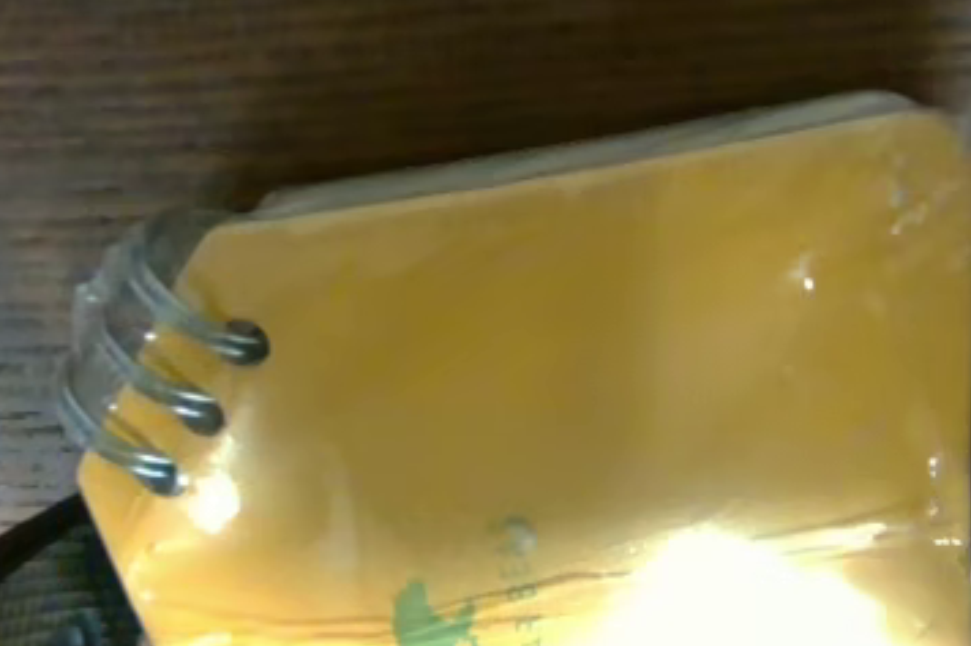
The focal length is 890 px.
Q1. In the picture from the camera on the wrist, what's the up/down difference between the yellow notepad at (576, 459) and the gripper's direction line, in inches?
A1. 0.8 in up

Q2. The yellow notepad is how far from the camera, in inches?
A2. 2.9 in

